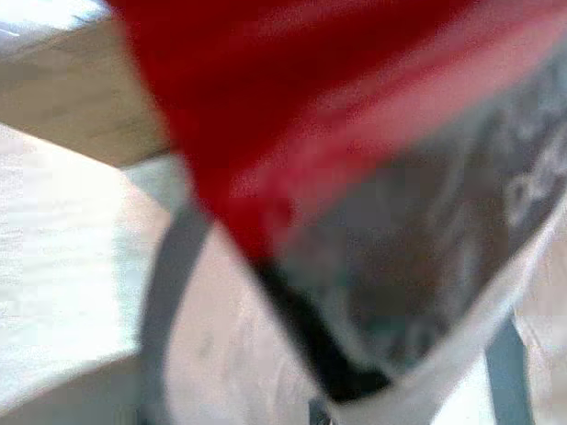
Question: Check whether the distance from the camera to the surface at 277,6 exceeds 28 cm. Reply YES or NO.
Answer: NO

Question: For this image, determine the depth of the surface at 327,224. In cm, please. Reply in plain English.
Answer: Maybe 12.0 cm.

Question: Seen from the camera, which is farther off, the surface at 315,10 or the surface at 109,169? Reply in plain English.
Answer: The farther one is the surface at 109,169.

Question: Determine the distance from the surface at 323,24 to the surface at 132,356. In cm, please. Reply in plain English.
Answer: Just about 13.5 cm.

